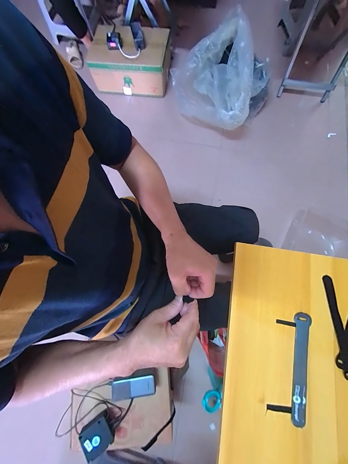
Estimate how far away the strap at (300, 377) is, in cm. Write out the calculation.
Edges: (302, 312), (299, 427)
Real size: about 23.0 cm
Apparent size = sqrt((302 - 299)^2 + (427 - 312)^2) = 115 px
Focal length: about 180 px
Depth = focal length * real size / apparent size = 180 * 23.0 / 115 = 36.0 cm
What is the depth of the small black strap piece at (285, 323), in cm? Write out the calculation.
Edges: (275, 321), (295, 325)
Real size: about 4.3 cm
Apparent size = sqrt((295 - 275)^2 + (325 - 321)^2) = 20 px
Depth = focal length * real size / apparent size = 180 * 4.3 / 20 = 38.7 cm
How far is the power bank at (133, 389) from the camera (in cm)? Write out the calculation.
Edges: (111, 391), (155, 384)
Real size: about 13.3 cm
Apparent size = sqrt((155 - 111)^2 + (391 - 384)^2) = 45 px
Depth = focal length * real size / apparent size = 180 * 13.3 / 45 = 53.2 cm
